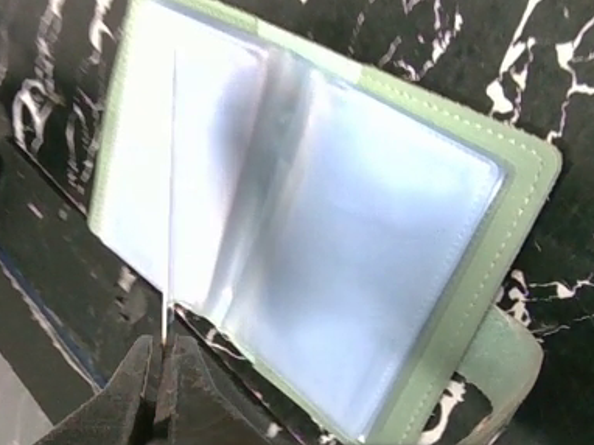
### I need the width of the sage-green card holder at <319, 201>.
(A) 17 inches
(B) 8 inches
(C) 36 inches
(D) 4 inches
D

